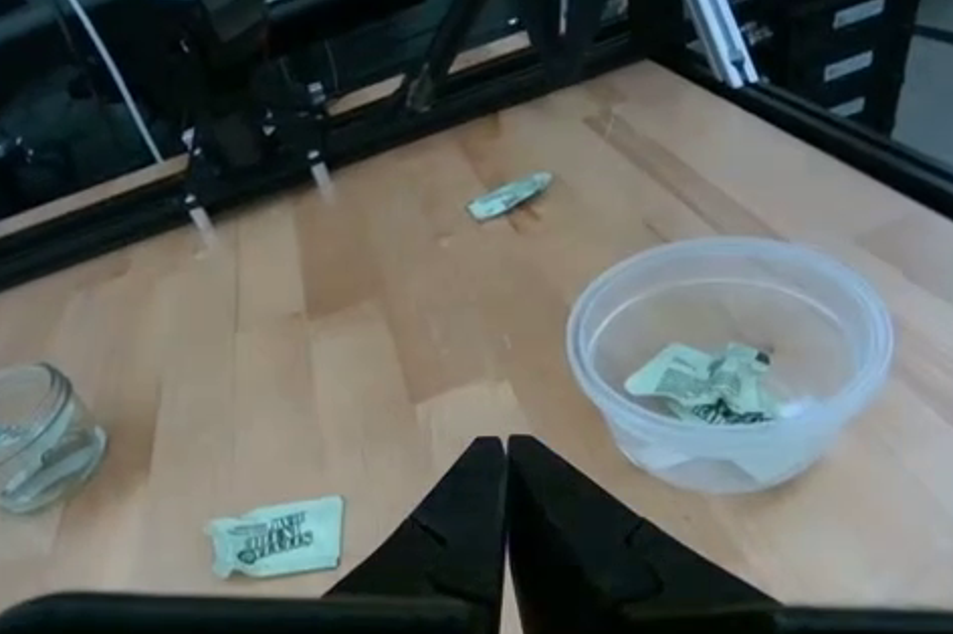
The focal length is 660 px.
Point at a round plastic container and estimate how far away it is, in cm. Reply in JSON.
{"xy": [707, 293], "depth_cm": 28.0}
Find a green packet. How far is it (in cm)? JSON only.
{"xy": [281, 540], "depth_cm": 27.8}
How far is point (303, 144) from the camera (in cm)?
53.9
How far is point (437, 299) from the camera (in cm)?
38.0
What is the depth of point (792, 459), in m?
0.222
